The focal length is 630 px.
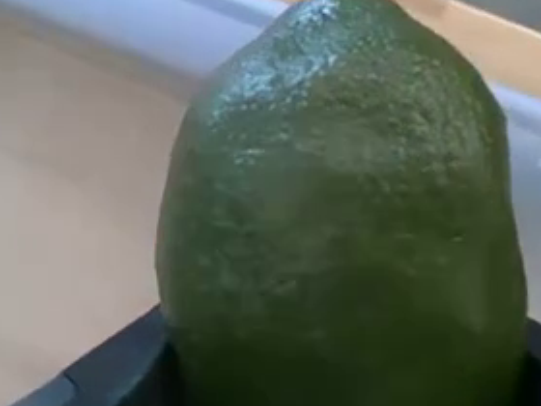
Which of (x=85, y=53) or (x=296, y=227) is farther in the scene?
(x=85, y=53)

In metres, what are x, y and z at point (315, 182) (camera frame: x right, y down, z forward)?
(0.005, -0.002, 0.074)

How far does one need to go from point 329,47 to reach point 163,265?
0.04 meters

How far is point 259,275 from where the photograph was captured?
7.5cm

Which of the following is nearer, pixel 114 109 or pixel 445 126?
pixel 445 126

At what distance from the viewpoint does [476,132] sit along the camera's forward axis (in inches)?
3.00

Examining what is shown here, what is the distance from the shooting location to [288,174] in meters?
0.07

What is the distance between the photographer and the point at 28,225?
0.557ft

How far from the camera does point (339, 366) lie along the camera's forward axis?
0.07m

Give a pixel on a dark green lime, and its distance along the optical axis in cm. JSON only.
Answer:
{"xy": [344, 250], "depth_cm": 7.3}

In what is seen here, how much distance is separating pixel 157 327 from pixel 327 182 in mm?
32

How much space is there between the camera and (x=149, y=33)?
0.532 ft

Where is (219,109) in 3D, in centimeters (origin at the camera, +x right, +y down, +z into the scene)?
(-0.7, -1.2, 8.1)

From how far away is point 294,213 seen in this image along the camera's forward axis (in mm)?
74

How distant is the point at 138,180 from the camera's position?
0.544 feet

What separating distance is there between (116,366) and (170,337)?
10 millimetres

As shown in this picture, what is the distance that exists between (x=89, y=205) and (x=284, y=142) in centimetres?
10.5
